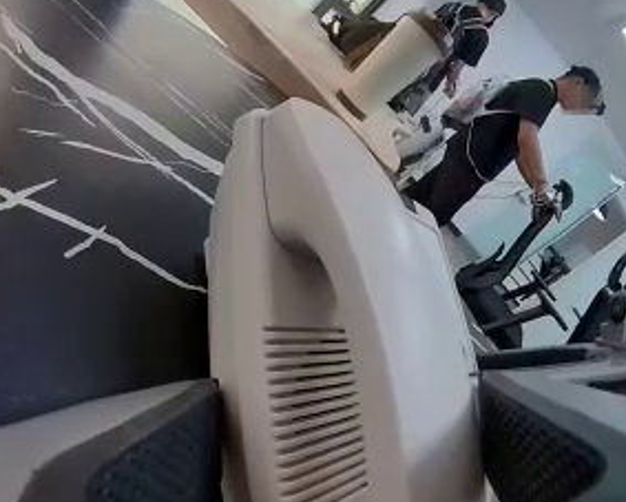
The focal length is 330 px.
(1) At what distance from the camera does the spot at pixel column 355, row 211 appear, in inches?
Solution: 3.2 inches
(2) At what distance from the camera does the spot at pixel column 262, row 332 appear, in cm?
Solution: 8.6 centimetres
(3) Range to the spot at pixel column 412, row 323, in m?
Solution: 0.073 metres
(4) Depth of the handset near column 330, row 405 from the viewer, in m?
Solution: 0.085 metres
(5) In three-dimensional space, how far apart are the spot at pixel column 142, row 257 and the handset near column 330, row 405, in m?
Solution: 0.101 metres
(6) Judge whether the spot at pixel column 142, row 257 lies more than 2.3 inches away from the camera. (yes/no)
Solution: yes
